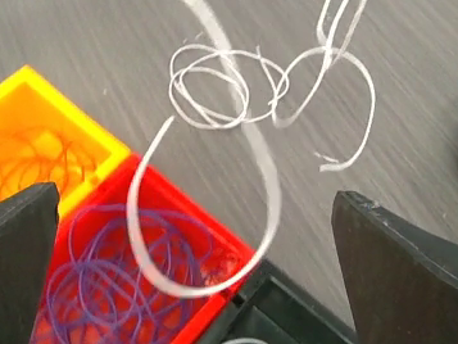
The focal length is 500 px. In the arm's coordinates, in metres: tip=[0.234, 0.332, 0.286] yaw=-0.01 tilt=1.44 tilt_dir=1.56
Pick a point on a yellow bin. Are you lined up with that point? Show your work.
Yellow bin: pixel (22, 137)
Where the gripper would land if lowered vertically: (186, 335)
Gap right in the image ≈ -0.143 m
Gap up in the image ≈ 0.165 m
Image right, in the arm's axes = (cos(yaw), sin(yaw)) = (cos(-0.01), sin(-0.01)) = (1.000, -0.010)
Image up, in the arm's axes = (-sin(yaw), cos(yaw)) = (0.010, 1.000)
Move = gap right × image right + gap up × image up = -0.143 × (1.000, -0.010) + 0.165 × (0.010, 1.000) = (-0.141, 0.166) m
Goal = tip + move = (0.234, 0.332) + (-0.141, 0.166) = (0.093, 0.498) m
Distance to move = √((-0.141)² + 0.166²) = 0.218 m
Lined up (within 0.02 m)? 0.218 ≥ 0.02, so no
